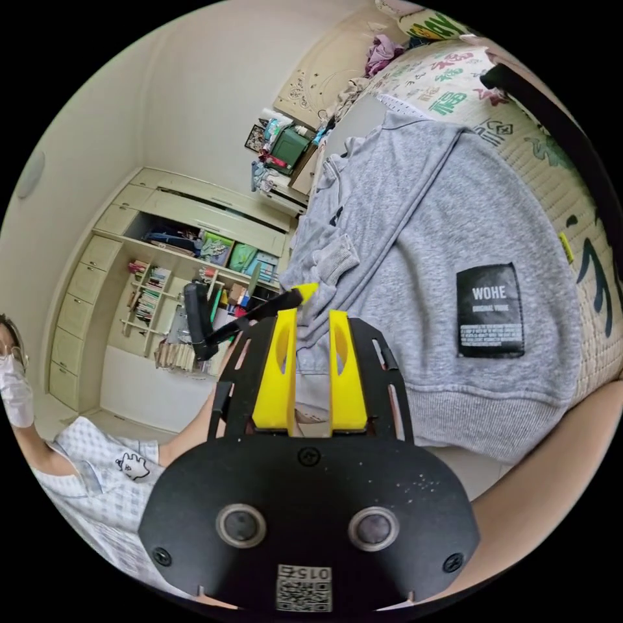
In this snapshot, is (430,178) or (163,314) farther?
(163,314)

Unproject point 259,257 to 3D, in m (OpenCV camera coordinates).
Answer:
(-0.648, -0.743, 2.294)

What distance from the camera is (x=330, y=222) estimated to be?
39.0cm

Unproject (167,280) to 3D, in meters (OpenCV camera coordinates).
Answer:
(-1.878, -0.443, 1.960)

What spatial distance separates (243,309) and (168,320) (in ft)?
3.387

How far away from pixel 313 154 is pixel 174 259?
6.212 ft

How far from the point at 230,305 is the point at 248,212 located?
1282 millimetres

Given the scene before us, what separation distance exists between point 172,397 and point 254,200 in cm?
284.6

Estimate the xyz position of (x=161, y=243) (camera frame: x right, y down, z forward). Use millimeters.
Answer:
(-1783, -858, 1669)

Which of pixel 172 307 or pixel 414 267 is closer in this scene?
pixel 414 267

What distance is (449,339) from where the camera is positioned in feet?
0.381

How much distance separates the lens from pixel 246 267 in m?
2.198

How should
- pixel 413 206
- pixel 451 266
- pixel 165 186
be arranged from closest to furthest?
1. pixel 451 266
2. pixel 413 206
3. pixel 165 186

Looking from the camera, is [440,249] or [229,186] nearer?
[440,249]

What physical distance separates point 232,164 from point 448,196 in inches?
103.03

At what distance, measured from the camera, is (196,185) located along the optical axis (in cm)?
181.7

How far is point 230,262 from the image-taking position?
6.906 feet

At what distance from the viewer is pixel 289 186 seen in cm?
161.8

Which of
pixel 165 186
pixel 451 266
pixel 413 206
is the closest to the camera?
pixel 451 266

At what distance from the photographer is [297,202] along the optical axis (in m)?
1.849

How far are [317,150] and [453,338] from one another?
176.1 cm

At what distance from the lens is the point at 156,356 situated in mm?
1490

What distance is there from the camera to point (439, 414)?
0.386 ft
